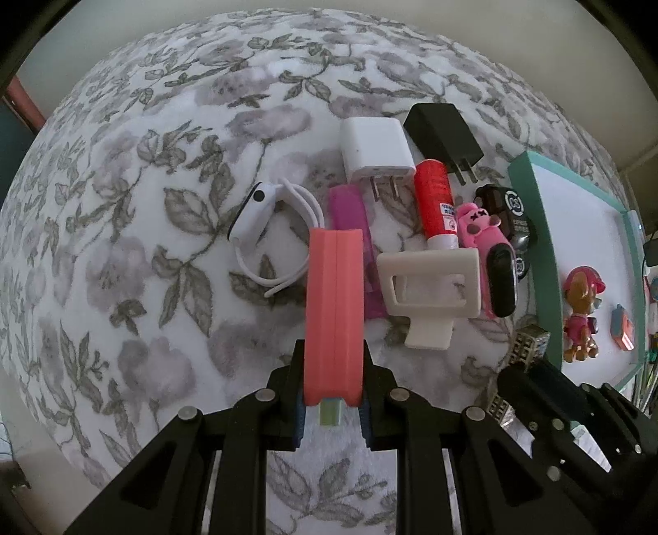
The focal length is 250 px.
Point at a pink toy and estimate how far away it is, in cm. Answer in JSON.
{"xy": [334, 287], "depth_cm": 9.1}
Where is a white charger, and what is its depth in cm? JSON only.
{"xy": [373, 143], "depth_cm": 13.1}
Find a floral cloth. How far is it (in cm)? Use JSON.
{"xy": [131, 316], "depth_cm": 12.9}
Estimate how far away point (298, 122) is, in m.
0.162
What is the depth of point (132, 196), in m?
0.145
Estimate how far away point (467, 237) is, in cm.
11.5
